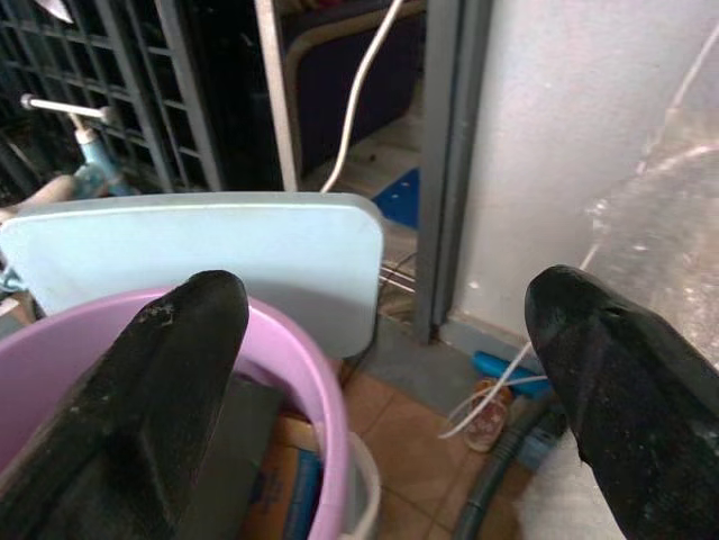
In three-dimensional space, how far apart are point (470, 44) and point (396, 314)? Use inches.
roughly 26.3 inches

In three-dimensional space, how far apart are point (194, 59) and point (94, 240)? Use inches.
roughly 32.5 inches

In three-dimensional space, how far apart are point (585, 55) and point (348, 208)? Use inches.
roughly 18.7 inches

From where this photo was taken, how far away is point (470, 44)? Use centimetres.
Roughly 69.0 centimetres.

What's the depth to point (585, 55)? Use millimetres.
It's about 648 millimetres away.

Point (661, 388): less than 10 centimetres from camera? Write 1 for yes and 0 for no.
1

